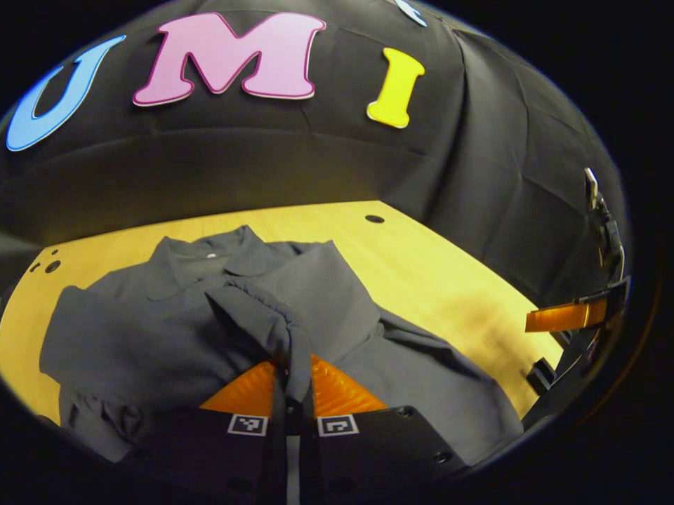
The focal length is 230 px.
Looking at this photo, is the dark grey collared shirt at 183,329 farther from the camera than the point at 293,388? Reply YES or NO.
YES.
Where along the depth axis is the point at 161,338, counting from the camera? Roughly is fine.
0.17 m.
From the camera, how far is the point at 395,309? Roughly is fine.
0.31 m.
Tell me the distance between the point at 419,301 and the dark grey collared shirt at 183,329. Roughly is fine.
0.33 m.
